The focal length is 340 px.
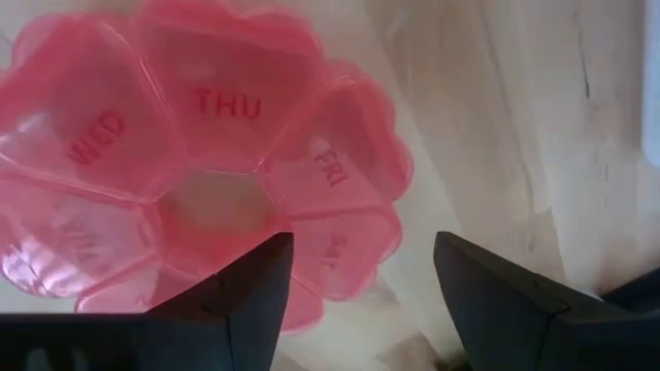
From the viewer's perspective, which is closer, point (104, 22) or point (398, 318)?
point (104, 22)

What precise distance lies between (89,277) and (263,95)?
0.089 metres

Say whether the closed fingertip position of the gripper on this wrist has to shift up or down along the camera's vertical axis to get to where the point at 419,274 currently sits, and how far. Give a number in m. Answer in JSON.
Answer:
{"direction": "down", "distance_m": 0.028}

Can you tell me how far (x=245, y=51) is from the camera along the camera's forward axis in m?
0.104

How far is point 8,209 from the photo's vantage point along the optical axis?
0.337ft

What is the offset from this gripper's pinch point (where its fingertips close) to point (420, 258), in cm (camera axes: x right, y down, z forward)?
(3.5, 1.8, 6.2)

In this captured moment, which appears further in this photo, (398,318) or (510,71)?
(398,318)

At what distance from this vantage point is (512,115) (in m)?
0.138

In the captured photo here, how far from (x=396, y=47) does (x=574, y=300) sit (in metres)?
0.091

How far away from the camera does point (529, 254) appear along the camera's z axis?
7.28 inches

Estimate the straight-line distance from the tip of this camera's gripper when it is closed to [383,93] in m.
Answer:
0.055

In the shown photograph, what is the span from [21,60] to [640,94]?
0.226 meters

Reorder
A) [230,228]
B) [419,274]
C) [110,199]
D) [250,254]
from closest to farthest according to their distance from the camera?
[250,254]
[110,199]
[230,228]
[419,274]

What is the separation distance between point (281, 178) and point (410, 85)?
0.059m

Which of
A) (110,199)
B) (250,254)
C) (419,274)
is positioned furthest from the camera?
(419,274)

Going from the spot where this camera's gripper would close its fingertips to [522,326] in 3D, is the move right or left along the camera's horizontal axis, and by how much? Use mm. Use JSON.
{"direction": "right", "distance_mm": 26}

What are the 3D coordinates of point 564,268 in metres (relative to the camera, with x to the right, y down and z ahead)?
(0.139, 0.048, 0.197)

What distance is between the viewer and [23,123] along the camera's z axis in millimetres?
95

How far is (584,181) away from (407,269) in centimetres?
9.7

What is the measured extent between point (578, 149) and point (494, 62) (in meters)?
0.067

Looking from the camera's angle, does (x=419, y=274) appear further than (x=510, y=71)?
Yes

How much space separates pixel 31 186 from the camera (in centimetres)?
10.3

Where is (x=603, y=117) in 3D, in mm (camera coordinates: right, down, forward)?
(121, -31, 146)

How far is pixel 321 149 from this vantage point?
11.8 centimetres

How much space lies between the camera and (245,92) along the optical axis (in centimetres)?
10.8

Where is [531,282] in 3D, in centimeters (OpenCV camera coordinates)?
(4.2, 2.0, 7.0)

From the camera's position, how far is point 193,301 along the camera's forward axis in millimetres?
62
